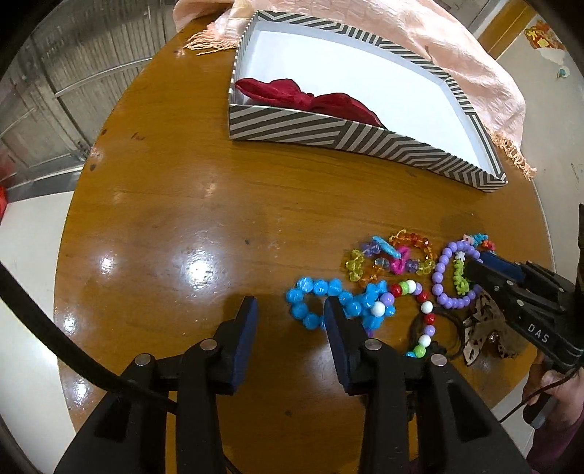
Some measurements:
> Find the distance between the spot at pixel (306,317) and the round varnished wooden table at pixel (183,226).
9.5 centimeters
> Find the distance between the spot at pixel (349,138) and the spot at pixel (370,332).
13.6 centimeters
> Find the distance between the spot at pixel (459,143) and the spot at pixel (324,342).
30.3 centimeters
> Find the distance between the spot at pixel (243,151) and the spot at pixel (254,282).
9.4 centimeters
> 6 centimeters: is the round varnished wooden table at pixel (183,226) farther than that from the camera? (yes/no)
yes
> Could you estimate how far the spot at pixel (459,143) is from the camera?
22.0 centimeters
